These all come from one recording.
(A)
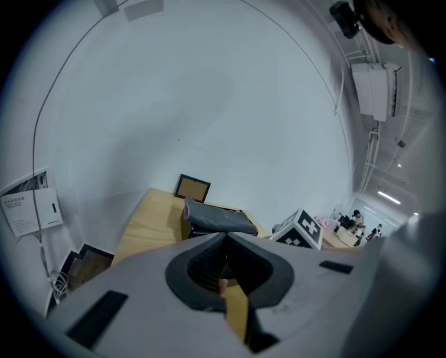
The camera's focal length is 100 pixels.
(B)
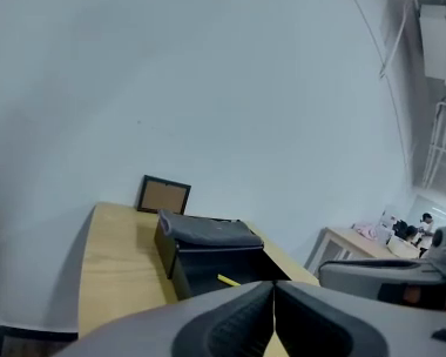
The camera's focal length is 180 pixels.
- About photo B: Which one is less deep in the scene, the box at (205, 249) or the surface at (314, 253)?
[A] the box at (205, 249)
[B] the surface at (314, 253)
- A
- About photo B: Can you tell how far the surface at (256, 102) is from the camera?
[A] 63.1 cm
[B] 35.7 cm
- A
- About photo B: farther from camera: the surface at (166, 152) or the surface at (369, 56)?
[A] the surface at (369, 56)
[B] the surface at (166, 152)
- A
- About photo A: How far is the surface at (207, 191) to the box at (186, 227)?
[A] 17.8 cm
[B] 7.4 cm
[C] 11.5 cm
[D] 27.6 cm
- D
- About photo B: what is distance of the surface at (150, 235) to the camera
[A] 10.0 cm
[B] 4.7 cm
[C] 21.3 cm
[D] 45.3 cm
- D
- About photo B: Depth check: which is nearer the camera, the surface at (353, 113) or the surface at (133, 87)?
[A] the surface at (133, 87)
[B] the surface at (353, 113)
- A
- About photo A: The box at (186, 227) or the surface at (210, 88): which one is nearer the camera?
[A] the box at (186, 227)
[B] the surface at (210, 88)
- A
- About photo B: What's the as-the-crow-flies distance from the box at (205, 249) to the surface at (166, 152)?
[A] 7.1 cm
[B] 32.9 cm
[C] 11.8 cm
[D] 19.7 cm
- B
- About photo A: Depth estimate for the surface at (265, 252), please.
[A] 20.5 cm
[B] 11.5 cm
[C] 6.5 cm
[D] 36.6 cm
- C
